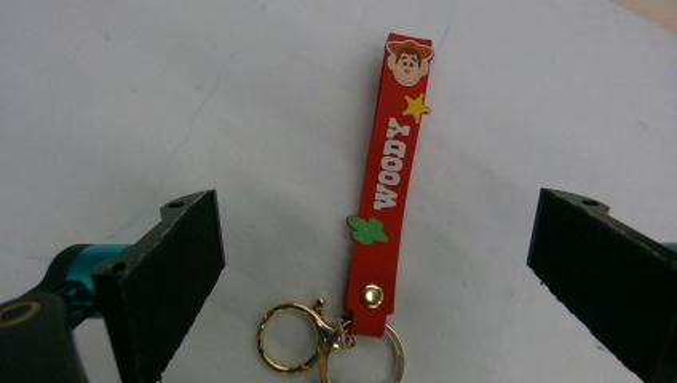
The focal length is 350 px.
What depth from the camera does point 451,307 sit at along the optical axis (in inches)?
4.88

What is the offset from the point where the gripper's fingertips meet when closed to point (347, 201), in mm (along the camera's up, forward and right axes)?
(3, 14, -5)

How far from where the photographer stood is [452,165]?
133 millimetres

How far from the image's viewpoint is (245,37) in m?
0.133

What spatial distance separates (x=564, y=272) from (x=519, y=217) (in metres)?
0.052

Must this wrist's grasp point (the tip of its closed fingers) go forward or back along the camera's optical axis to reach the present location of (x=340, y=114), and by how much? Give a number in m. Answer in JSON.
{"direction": "forward", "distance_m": 0.019}

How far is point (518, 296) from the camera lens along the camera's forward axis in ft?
0.417

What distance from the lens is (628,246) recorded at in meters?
0.067

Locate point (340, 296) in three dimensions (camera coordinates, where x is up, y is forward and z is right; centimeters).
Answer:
(-3.6, 12.0, 0.1)

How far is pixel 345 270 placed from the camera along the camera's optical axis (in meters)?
0.122

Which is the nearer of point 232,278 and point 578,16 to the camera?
point 232,278

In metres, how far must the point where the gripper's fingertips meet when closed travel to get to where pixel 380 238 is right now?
0.013

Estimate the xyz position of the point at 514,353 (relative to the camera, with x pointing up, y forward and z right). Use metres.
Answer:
(-0.058, 0.124, 0.063)

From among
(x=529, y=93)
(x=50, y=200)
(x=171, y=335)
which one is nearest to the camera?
(x=171, y=335)

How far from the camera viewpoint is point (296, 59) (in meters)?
0.133

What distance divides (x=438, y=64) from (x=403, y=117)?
0.120 feet

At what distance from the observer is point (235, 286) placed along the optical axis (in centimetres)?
11.8

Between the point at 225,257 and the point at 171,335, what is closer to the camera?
the point at 171,335

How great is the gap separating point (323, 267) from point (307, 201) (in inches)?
0.94

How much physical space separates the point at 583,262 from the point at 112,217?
0.138 m

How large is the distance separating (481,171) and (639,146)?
0.071 m

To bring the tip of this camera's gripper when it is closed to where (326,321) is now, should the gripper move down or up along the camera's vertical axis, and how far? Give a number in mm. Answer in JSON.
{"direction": "down", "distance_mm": 38}

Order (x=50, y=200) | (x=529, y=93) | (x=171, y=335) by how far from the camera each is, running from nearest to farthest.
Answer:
(x=171, y=335) → (x=50, y=200) → (x=529, y=93)

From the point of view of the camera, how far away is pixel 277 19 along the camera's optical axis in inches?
5.33

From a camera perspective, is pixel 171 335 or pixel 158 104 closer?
pixel 171 335

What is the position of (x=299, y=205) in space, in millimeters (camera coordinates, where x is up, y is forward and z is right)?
(-5, 124, -14)

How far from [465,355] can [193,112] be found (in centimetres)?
13.0
